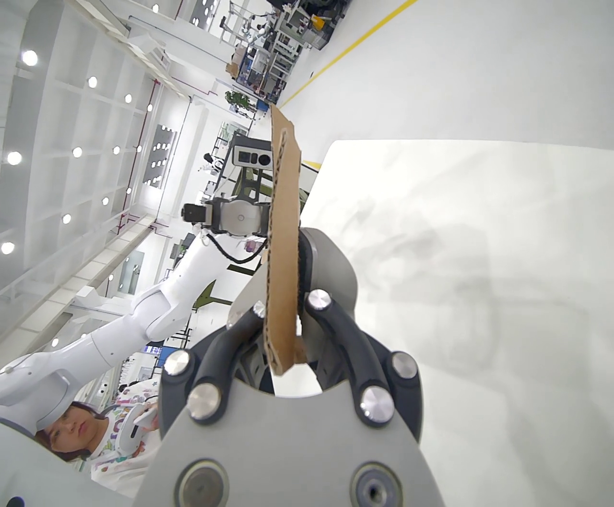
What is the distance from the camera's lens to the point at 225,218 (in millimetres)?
304

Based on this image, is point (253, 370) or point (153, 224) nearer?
point (253, 370)

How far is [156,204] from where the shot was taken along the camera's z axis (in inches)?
221.70

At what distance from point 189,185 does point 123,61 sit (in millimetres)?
2747

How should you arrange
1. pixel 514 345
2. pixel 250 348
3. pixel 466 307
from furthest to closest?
pixel 466 307
pixel 514 345
pixel 250 348

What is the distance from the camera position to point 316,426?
5.4cm

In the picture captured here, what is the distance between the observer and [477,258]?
0.729ft

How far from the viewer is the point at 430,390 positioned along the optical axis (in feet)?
0.736

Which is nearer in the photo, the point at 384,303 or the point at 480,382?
the point at 480,382

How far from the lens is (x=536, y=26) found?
702 mm

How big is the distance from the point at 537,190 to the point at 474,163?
0.254 ft

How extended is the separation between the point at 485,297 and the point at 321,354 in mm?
204

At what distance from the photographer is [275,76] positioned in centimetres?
407.2

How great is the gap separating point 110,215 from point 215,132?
325.3 cm

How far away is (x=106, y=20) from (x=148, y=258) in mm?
4480

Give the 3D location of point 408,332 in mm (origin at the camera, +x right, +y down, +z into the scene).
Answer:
(123, 112, 268)

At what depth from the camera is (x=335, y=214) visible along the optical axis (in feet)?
1.660

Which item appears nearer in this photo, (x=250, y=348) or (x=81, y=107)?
(x=250, y=348)

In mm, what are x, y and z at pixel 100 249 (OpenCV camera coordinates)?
(-4798, 248, 5015)

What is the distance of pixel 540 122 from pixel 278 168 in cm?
98.2

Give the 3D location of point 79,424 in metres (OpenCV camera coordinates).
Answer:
(-0.728, 0.597, 0.627)

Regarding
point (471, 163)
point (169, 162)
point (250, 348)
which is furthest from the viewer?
point (169, 162)

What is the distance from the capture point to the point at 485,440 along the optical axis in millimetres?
169
